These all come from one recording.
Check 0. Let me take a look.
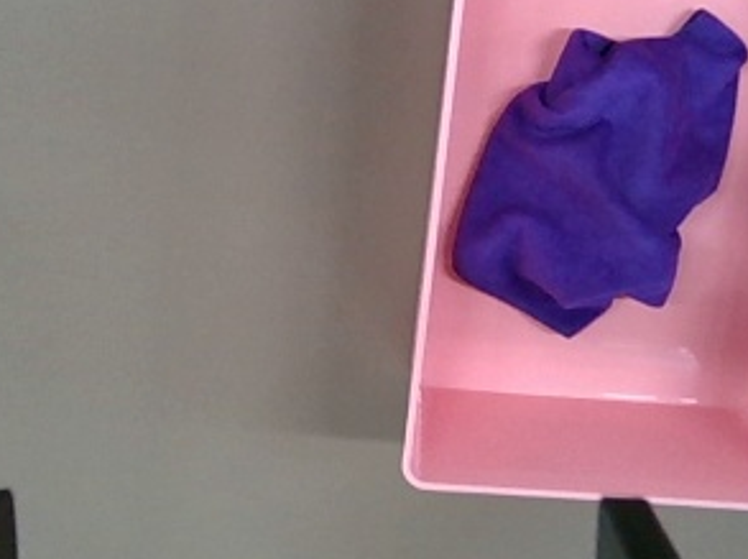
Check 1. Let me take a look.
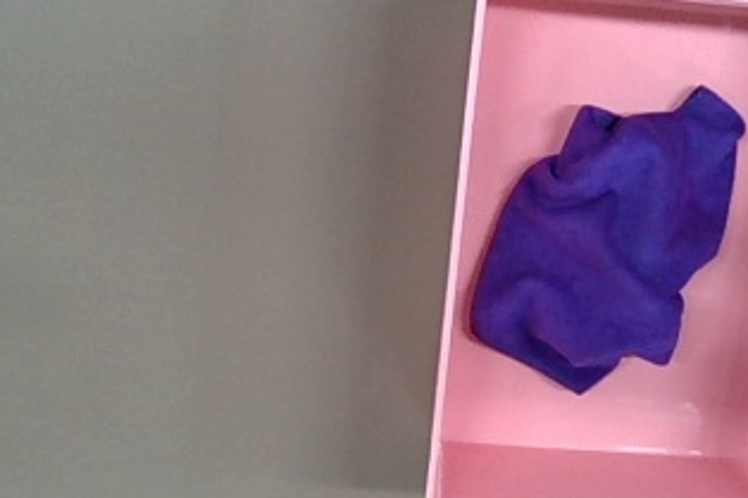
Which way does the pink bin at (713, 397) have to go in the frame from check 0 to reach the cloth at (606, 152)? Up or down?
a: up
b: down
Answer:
a
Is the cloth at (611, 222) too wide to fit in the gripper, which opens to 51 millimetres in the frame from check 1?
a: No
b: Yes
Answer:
b
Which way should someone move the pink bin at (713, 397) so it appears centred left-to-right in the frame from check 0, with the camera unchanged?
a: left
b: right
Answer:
a
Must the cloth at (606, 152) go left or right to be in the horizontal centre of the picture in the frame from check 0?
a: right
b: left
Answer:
b
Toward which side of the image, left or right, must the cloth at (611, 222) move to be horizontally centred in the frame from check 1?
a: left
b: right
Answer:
a
